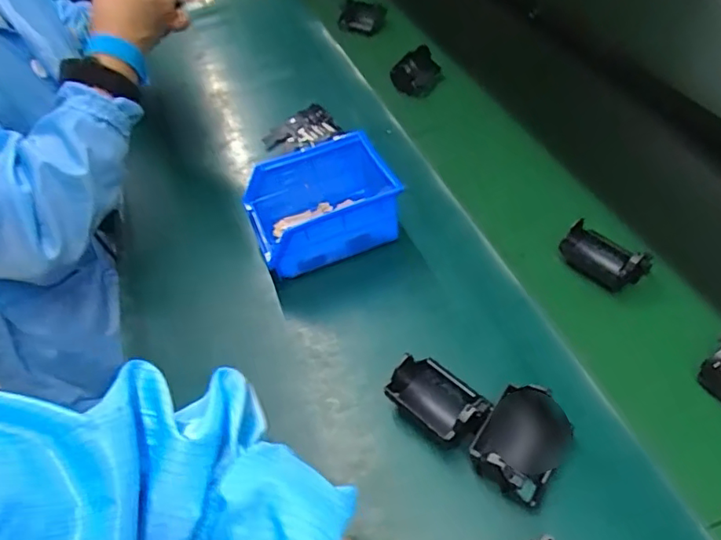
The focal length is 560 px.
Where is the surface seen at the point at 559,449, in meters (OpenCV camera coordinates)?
(0.140, 0.126, 0.395)

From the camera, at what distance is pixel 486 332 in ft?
1.587

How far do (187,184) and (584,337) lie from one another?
50.8 cm

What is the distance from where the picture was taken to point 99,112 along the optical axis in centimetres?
53.0

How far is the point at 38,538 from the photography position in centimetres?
25.3

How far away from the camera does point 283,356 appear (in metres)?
0.499

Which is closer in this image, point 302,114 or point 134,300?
point 134,300

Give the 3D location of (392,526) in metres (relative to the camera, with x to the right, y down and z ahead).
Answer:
(0.022, 0.174, 0.383)

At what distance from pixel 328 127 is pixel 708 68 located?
64.6cm

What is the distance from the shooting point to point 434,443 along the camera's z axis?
1.377 feet

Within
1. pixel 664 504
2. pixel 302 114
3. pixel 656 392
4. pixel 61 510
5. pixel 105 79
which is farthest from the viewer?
pixel 302 114

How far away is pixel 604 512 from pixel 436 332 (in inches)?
7.74

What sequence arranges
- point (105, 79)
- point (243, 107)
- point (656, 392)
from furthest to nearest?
1. point (243, 107)
2. point (105, 79)
3. point (656, 392)

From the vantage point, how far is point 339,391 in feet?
1.521

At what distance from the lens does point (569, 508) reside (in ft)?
1.217

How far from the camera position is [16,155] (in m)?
0.507

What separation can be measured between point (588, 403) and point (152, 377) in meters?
0.308

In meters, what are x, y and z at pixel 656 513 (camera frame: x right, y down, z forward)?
(0.188, 0.155, 0.358)

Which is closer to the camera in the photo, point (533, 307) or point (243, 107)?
point (533, 307)

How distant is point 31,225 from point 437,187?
0.372 meters

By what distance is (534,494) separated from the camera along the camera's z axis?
0.382m

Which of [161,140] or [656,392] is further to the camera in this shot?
[161,140]

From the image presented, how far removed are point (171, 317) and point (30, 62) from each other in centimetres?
35.9
